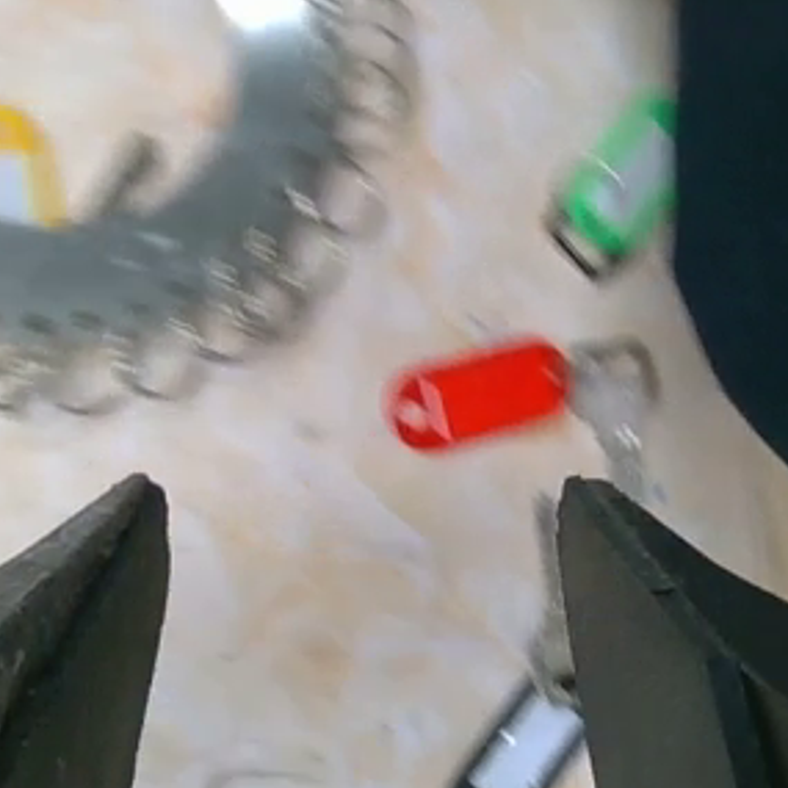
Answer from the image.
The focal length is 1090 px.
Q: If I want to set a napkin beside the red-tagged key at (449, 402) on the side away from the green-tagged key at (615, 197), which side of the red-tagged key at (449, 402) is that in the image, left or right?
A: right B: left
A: B: left
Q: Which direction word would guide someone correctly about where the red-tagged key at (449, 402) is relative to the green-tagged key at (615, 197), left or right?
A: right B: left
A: B: left
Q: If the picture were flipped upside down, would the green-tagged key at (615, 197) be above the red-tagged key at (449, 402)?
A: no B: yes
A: A: no
